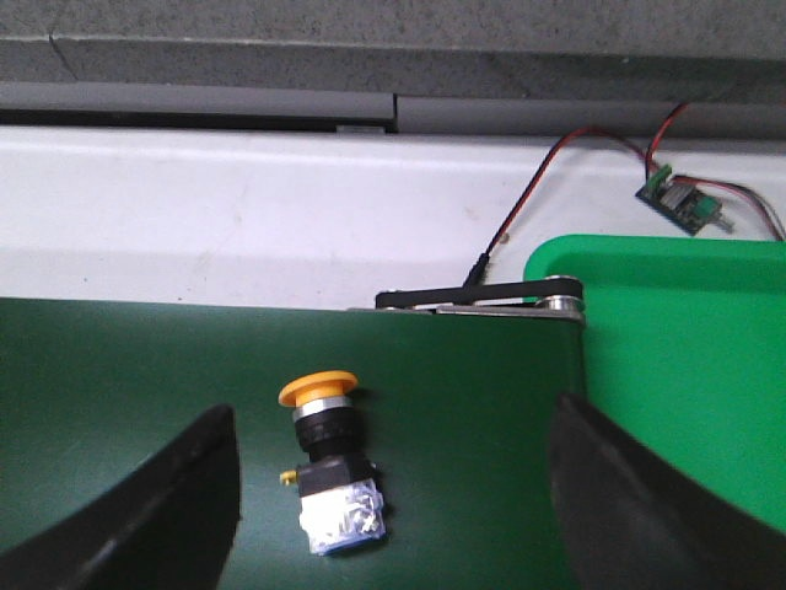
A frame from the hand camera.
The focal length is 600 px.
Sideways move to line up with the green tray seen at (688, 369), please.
179 mm right.
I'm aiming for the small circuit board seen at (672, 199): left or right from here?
Right.
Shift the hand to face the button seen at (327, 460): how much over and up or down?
32 mm left, 101 mm down.
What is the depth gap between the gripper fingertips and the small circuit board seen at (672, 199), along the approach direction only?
About 322 mm.
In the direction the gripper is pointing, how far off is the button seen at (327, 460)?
About 130 mm.
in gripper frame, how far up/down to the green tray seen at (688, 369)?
111 mm down.
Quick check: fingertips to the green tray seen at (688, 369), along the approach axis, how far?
About 235 mm.
